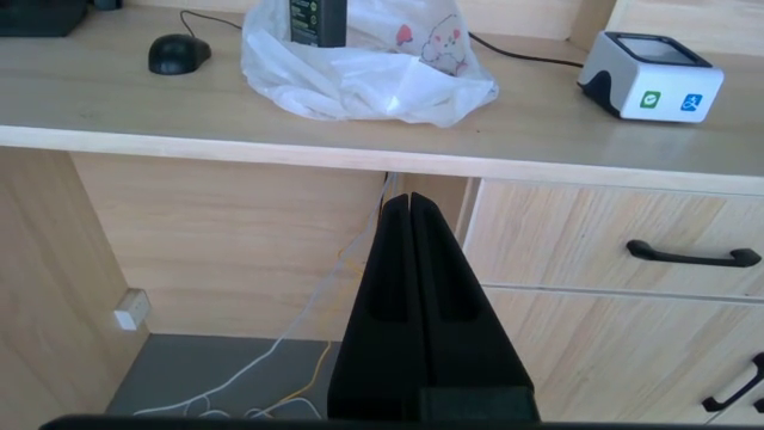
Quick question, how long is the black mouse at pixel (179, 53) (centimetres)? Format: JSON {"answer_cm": 6.8}
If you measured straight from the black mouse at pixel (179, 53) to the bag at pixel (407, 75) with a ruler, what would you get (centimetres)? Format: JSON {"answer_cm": 30.2}
